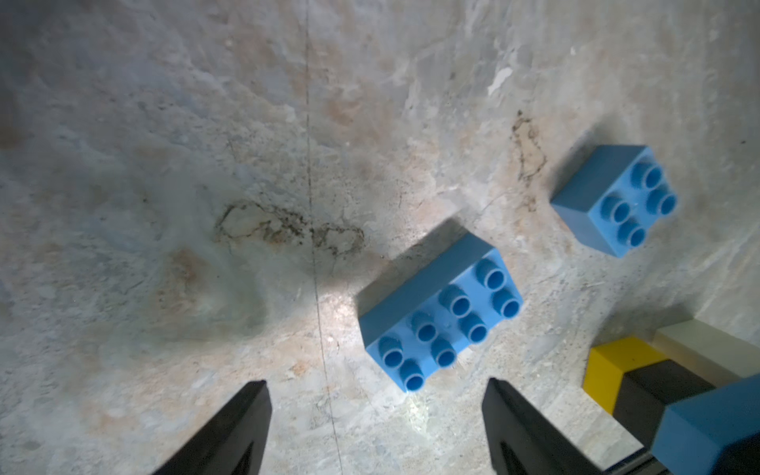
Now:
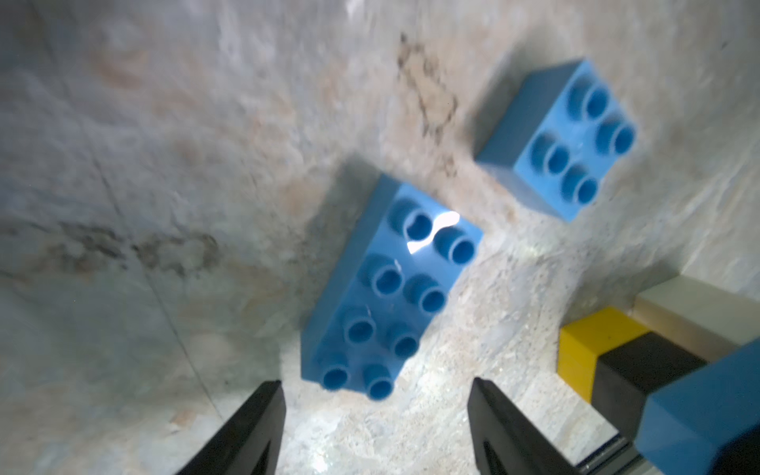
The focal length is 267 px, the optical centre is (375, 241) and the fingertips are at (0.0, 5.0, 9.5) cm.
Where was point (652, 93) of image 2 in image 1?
[685, 170]
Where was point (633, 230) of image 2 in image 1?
[659, 274]
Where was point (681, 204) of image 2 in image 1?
[699, 259]
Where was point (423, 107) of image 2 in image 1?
[522, 160]
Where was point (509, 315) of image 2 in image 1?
[553, 328]
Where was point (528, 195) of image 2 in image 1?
[589, 234]
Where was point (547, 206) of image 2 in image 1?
[604, 244]
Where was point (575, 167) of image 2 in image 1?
[631, 219]
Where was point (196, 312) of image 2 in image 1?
[335, 285]
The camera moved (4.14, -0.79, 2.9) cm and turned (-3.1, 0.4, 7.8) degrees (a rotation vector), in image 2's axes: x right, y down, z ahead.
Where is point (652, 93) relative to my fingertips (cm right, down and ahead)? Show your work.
Match in image 1: (685, 170)
Lens distortion: small, but non-square pixels can throw off triangulation
Estimated depth ≈ 10.0 cm
Right of the camera ≈ 10.4 cm
Down from the camera ≈ -5.2 cm
Offset = (right, down, depth) - fingertips = (10.4, -5.2, 10.0) - (0.0, 5.0, 9.5) = (10.4, -10.2, 0.5) cm
Between the fingers? no
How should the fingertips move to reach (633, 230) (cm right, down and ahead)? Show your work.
Match in image 1: (659, 274)
Lens distortion: small
With the camera's turn undone = (659, 274) rotated by (3.1, -0.4, -7.8) degrees = (656, 221)
Parallax in x = 656 - 633 = 23 px
Pixels from centre = 656 - 375 = 281 px
Depth = (focal length × move right - pixels from centre × move ahead) / parallax = (267 × 4.14 - 281 × 2.9) / 23 = (1105.38 - 814.9) / 23 = 290.48 / 23 = 12.6 cm
Right of the camera = (x - centre x) × depth / focal length = (633 - 375) × 12.6 / 267 = 12.2 cm
Down from the camera = (y - centre y) × depth / focal length = (230 - 241) × 12.6 / 267 = -0.5 cm
Offset = (right, down, depth) - fingertips = (12.2, -0.5, 12.6) - (0.0, 5.0, 9.5) = (12.2, -5.5, 3.1) cm
Between the fingers? no
